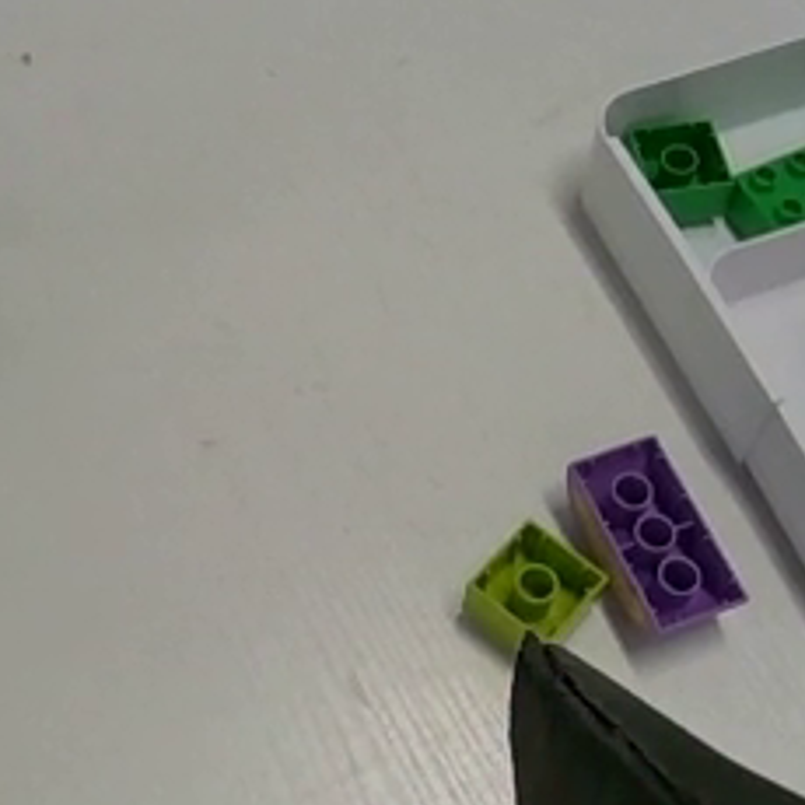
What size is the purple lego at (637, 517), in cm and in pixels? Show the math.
Actual size ≈ 6.1 cm
Opposite edges: (603, 456), (695, 621)
Size in pixels = √((695 - 603)² + (621 - 456)²) = 189 px
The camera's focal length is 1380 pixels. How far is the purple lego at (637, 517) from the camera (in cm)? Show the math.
Distance = focal length · actual size / size in pixels = 1380 · 6.1 / 189 = 44.5 cm
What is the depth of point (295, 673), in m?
0.442
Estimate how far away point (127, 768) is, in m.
0.431
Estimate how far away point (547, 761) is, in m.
0.132
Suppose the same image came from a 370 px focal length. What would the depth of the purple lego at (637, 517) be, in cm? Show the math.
Distance = focal length · actual size / size in pixels = 370 · 6.1 / 189 = 11.9 cm
